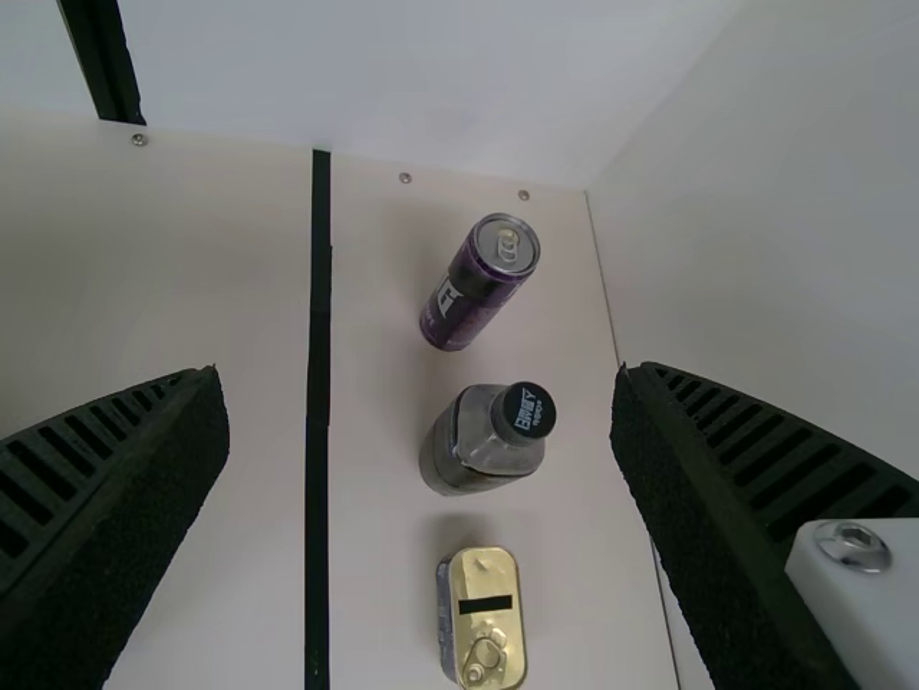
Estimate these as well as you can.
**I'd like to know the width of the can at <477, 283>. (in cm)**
About 5.4 cm across.

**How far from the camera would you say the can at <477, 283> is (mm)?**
Somewhere near 432 mm.

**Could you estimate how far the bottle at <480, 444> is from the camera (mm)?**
Looks like 381 mm.

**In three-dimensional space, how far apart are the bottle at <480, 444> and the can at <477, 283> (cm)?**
About 12.5 cm, straight-line.

